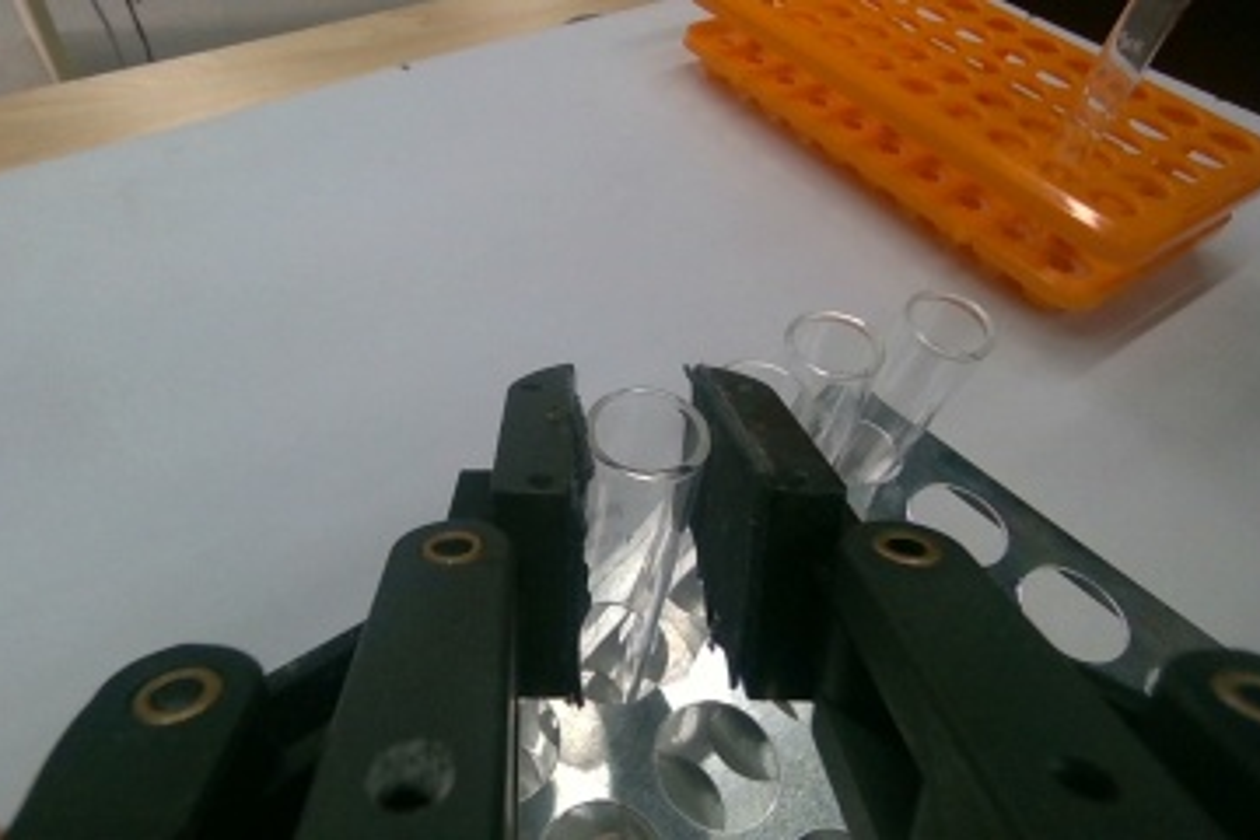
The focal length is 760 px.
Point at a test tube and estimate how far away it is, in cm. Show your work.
Pixel: (645, 428)
Edges: (642, 688), (650, 390)
Size in the image = sqrt((650 - 642)^2 + (688 - 390)^2) = 298 px
Physical size: about 3.7 cm
Distance = focal length * physical size / size in the image = 760 * 3.7 / 298 = 9.4 cm
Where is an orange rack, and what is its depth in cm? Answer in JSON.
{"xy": [918, 85], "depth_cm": 32.1}
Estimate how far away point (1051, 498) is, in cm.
24.5
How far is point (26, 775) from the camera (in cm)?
17.0
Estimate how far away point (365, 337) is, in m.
0.27
